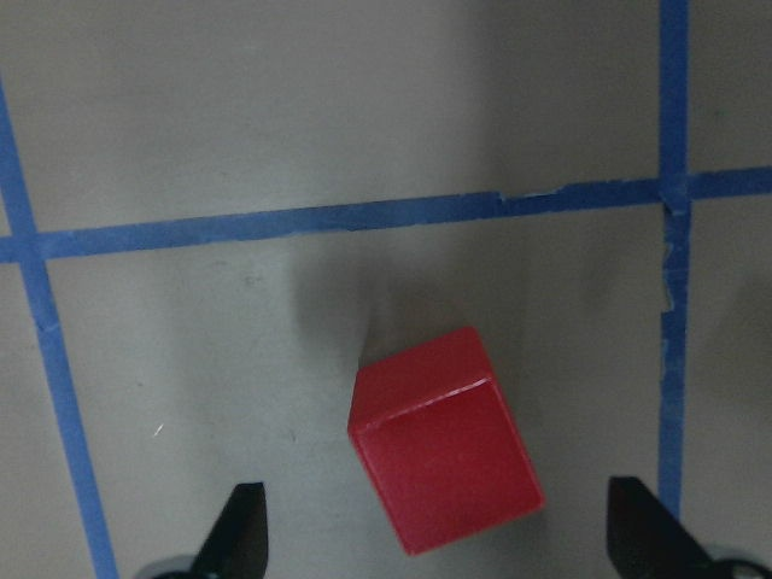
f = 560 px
How much is the width of the red block?
Best guess: 4.6 centimeters.

Along its longest axis, how long is the red block?
6.5 centimeters or so.

Estimate depth: the red block.
Close to 16.7 centimeters.

